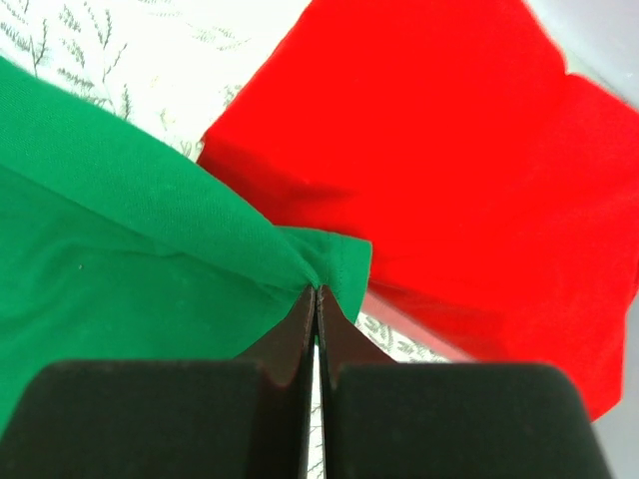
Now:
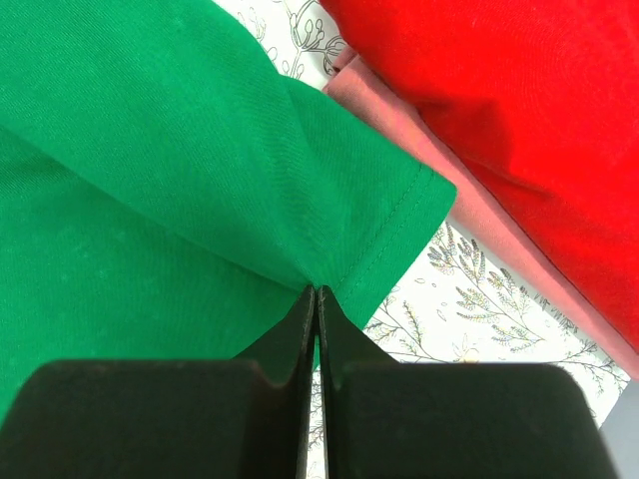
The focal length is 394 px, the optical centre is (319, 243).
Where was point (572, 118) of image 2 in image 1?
[406, 232]
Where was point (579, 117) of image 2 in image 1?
[412, 230]
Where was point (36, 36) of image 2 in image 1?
out of view
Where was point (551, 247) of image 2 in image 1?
[428, 324]
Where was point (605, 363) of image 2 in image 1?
hidden
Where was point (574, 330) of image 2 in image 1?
hidden
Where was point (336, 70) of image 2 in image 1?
hidden
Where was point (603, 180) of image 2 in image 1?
[446, 272]
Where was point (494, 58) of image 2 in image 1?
[331, 202]
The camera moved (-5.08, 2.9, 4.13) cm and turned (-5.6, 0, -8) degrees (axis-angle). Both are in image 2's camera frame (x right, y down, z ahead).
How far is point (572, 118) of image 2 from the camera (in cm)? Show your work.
Same point in image 1: (406, 232)
Lens distortion: small
Without the rotation = (406, 232) rotated by (5.6, 0, 8) degrees = (410, 206)
Parallax in x = 410 - 572 = -162 px
Pixels from centre = 410 - 319 = 91 px
Depth = (focal length * move right - pixels from centre * move ahead) / parallax = (394 * (-5.08) - 91 * 4.13) / (-162) = (-2001.52 - 375.83) / (-162) = -2377.35 / (-162) = 14.7 cm
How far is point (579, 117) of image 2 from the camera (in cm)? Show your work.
Same point in image 1: (412, 230)
Lens distortion: small
Without the rotation = (412, 230) rotated by (5.6, 0, 8) degrees = (416, 205)
Parallax in x = 416 - 579 = -163 px
Pixels from centre = 416 - 319 = 97 px
Depth = (focal length * move right - pixels from centre * move ahead) / parallax = (394 * (-5.08) - 97 * 4.13) / (-163) = (-2001.52 - 400.61) / (-163) = -2402.13 / (-163) = 14.7 cm
